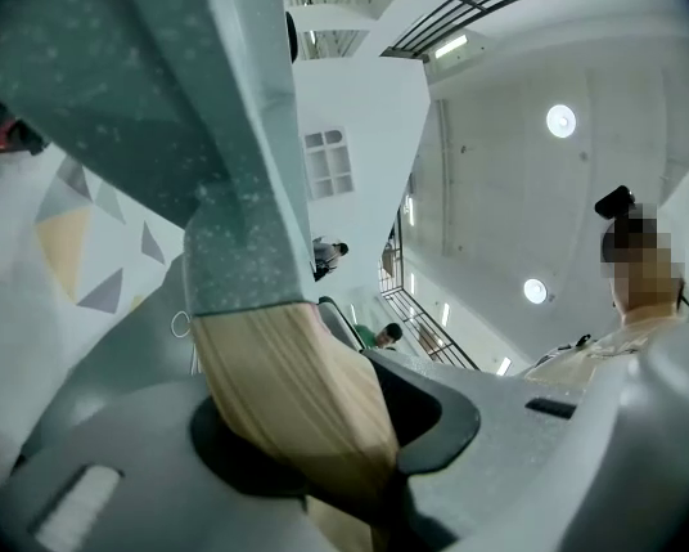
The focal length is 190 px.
**Question:** Say the depth of the surface at <445, 238>. Report lengths in centimetres.
**Answer:** 624

**Question:** distance camera the surface at <501, 350>
Report lengths in centimetres.
**Answer:** 435

**Question:** Determine whether the surface at <418, 175> is positioned farther from the camera than the surface at <492, 146>.
**Answer:** yes

**Question:** What's nearer the camera in this picture, the surface at <183, 341> or the surface at <501, 133>?
**Answer:** surface at <183, 341>

**Question:** If you measured straight from the surface at <418, 175> to the surface at <445, 238> with a ruler, what would you get, in centimetres?
**Answer:** 253

**Question:** Checking: how far is the surface at <498, 176> from my camera right now, in centimetres?
**Answer:** 365

**Question:** Let me check the distance from the surface at <492, 146> to the surface at <183, 341>. Report lengths in centimetres.
**Answer:** 629

